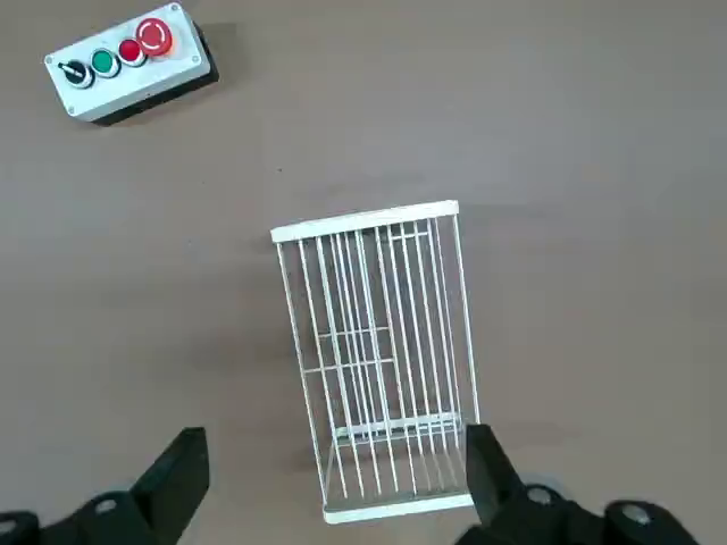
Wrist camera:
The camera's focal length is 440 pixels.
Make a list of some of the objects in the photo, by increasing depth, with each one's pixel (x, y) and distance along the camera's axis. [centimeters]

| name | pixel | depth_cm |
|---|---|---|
| push button control box | [113, 75] | 49.2 |
| white wire rack | [377, 304] | 59.8 |

